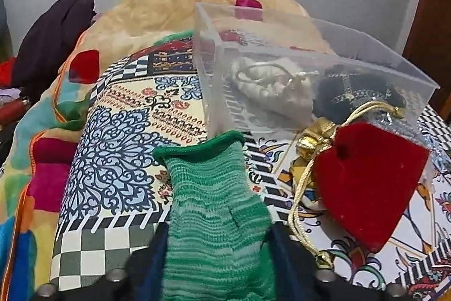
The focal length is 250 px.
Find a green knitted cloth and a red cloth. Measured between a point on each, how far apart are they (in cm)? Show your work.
Green knitted cloth: pixel (218, 270), depth ≈ 10.0 cm
Red cloth: pixel (367, 177), depth ≈ 12.9 cm
Difference in the image plane ≈ 9.6 cm
Depth difference = 12.9 - 10.0 = 2.9 cm
Distance = √(difference in the image plane² + depth difference²) = √(9.6² + 2.9²) = 10.0 cm
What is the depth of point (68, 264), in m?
0.11
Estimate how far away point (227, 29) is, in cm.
26.9
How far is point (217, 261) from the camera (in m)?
0.10
